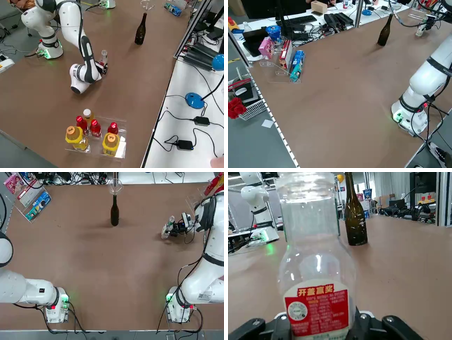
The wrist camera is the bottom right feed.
claw tip to the label at (317, 307) distance = 7 centimeters
